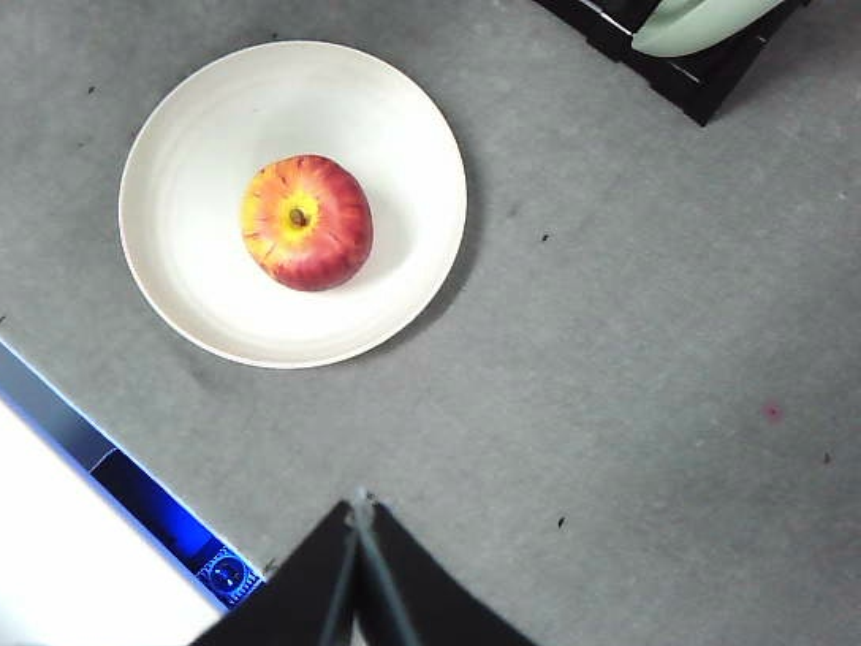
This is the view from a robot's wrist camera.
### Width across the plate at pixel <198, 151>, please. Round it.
It measures about 20cm.

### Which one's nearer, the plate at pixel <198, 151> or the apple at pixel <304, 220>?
It looks like the apple is nearer.

